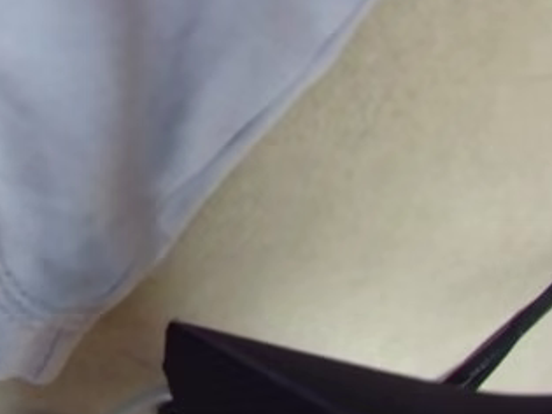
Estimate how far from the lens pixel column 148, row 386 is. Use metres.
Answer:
Approximately 0.161 m.
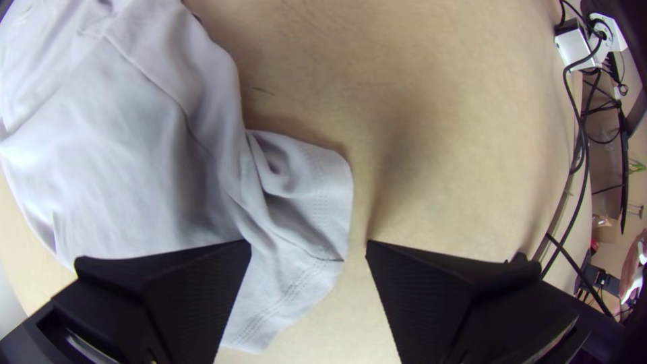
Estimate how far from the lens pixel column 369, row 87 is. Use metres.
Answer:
Approximately 0.111 m.
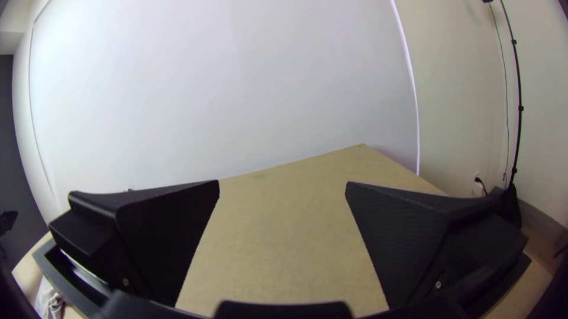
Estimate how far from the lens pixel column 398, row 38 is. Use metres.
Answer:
Approximately 0.563 m.
